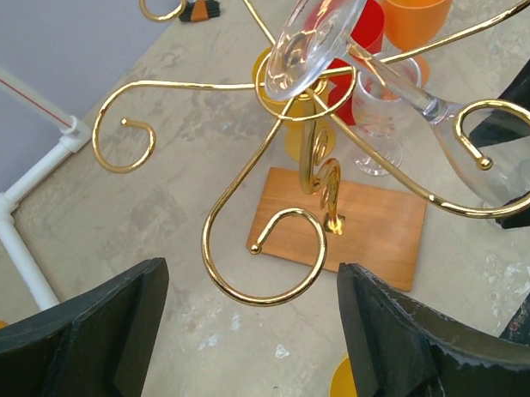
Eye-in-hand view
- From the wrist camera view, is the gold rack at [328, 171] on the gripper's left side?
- no
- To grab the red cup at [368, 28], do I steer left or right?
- In the photo, the red cup at [368, 28] is found to the right of the gripper.
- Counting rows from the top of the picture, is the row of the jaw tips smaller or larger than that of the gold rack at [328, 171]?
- The row number is larger for the jaw tips.
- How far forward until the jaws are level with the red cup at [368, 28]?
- Moving straight along its axis, the tool tip reaches the level of the red cup at [368, 28] after 32.9 cm.
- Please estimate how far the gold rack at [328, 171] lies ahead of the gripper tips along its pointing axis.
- Ignoring sideways offset, the gold rack at [328, 171] is ahead of the fingertips along the gripper's axis by 16.1 cm.
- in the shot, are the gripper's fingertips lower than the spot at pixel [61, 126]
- Yes.
